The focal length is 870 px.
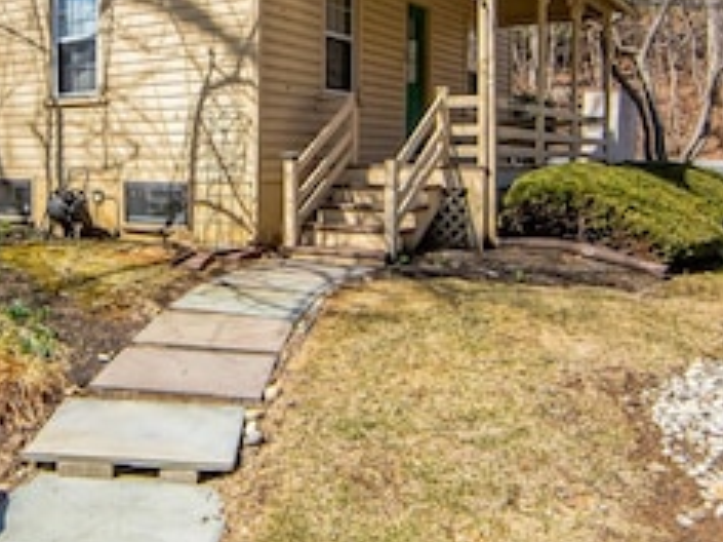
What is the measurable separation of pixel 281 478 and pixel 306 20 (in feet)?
21.0

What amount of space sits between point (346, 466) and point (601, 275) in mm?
4742

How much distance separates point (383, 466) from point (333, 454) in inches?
10.2

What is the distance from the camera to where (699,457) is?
487cm

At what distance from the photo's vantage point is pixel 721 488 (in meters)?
4.56

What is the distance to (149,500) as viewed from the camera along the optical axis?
4.11 meters

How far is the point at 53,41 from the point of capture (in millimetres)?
9944

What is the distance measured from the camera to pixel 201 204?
918 centimetres

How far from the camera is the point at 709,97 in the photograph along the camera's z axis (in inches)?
761

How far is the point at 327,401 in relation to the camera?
5.17m

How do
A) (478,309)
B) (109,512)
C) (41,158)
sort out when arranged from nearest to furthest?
(109,512)
(478,309)
(41,158)

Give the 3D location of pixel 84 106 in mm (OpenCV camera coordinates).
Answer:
(-3271, -1924, 9778)

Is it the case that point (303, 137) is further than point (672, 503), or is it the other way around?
point (303, 137)

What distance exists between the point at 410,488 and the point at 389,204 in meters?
4.60

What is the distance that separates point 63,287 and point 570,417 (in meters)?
4.22

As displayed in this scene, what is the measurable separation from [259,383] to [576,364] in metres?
2.03

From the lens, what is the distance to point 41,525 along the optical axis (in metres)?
3.83

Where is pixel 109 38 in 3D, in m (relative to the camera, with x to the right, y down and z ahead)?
(-2.91, -2.66, 9.48)

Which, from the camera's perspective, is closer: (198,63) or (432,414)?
(432,414)

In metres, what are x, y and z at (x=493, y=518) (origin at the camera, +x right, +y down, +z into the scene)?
(0.51, 1.01, 4.06)

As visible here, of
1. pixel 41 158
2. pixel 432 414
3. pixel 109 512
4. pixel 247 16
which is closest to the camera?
pixel 109 512

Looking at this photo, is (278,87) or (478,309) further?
(278,87)

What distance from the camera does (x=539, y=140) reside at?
37.1 ft
